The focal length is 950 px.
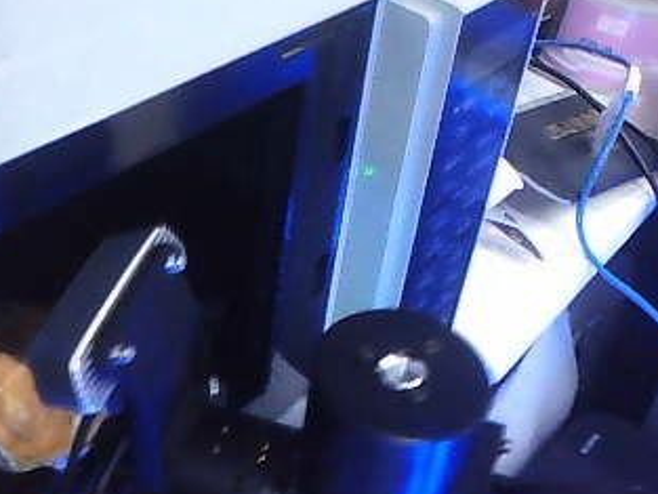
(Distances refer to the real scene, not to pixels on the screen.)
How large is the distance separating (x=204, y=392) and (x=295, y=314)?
0.115 metres

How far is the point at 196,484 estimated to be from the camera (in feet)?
1.150

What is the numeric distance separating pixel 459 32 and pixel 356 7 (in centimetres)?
4.4

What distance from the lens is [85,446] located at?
354 millimetres

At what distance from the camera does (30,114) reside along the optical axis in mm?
270

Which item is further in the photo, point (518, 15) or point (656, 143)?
point (656, 143)

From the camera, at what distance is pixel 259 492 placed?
348mm

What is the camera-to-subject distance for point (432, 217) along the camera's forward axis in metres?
0.453

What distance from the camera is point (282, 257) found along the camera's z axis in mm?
429

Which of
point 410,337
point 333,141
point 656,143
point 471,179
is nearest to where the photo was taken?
point 410,337

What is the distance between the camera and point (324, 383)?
313mm

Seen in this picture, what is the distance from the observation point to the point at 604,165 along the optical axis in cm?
75.0

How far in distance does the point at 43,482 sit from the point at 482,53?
24.2cm

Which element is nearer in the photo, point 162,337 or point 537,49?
point 162,337

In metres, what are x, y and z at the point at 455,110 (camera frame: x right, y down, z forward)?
(0.054, -0.059, 0.407)

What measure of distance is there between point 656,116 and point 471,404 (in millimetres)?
569

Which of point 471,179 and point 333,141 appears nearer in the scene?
point 333,141

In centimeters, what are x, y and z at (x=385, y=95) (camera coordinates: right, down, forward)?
(2.4, -6.3, 39.7)

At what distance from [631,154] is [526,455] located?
28.2 centimetres

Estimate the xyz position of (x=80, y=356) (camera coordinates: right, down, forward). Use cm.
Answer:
(-7.2, 3.1, 27.6)

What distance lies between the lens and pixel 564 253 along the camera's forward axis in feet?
2.277

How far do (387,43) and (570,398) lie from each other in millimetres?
619

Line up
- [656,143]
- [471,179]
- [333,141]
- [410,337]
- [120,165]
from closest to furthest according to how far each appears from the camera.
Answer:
[120,165], [410,337], [333,141], [471,179], [656,143]
